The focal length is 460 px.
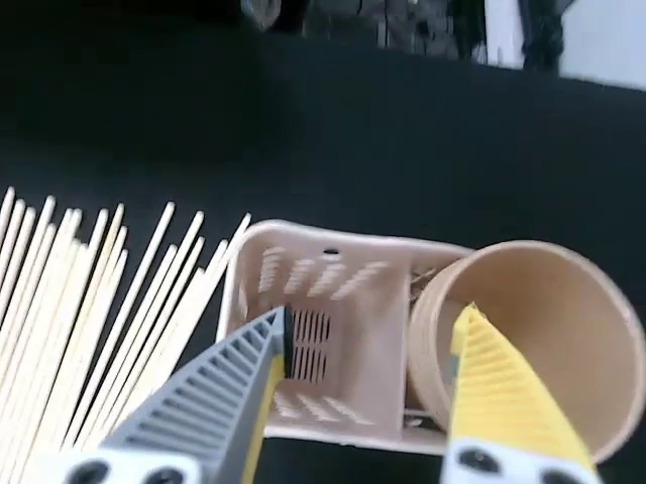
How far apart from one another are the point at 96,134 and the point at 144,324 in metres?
0.146

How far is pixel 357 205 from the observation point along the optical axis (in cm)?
36.0

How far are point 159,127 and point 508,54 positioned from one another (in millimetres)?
913

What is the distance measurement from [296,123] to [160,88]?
0.356 ft

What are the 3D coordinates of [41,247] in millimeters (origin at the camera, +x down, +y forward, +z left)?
(8, 315, 185)

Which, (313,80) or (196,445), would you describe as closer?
(196,445)

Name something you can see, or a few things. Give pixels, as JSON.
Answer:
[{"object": "basket", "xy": [343, 243]}]

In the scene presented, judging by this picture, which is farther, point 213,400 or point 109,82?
point 109,82

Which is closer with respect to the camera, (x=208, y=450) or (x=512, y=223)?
(x=208, y=450)

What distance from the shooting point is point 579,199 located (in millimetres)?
394

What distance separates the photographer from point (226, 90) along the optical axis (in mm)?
368

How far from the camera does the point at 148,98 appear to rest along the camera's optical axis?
35.6cm

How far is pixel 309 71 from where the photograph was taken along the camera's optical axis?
384mm

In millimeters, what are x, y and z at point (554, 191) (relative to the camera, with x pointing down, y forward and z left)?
(-38, 392, -206)

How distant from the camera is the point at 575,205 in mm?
391

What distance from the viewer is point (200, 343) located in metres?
0.316

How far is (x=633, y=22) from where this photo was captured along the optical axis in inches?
34.65

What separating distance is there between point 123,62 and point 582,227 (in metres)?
0.397
